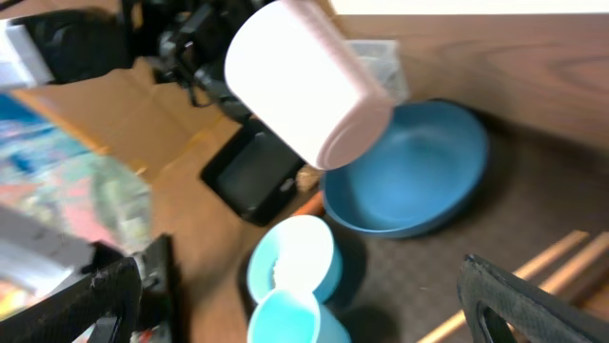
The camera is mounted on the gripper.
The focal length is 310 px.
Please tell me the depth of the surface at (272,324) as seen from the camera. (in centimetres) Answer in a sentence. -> Measured from the camera, the surface at (272,324) is 32.0 centimetres away.
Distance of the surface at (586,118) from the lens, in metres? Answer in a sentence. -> Measured from the camera, the surface at (586,118) is 0.325 metres away.
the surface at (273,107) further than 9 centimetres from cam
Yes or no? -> yes
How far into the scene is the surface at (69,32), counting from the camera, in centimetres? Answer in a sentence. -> Looking through the camera, the surface at (69,32) is about 25.0 centimetres away.
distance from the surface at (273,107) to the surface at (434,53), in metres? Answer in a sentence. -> The vector from the surface at (273,107) to the surface at (434,53) has a length of 0.482 metres.
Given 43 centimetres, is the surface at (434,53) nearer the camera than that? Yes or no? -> no
